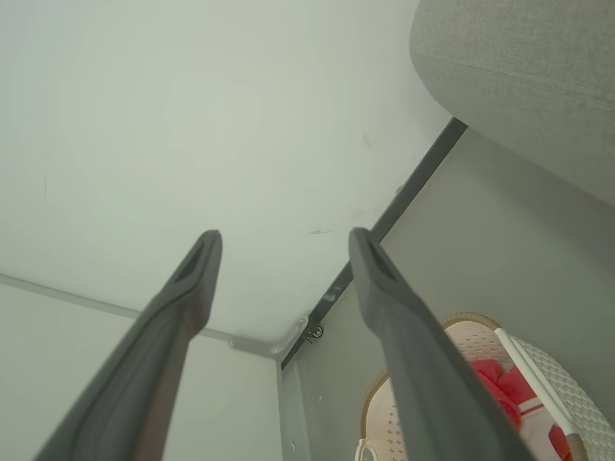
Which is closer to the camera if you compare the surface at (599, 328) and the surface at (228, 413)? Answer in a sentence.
The surface at (599, 328) is nearer the lens.
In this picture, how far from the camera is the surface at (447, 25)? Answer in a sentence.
The depth is 338 millimeters.
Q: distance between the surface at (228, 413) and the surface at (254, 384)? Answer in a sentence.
That's roughly 134 millimeters.
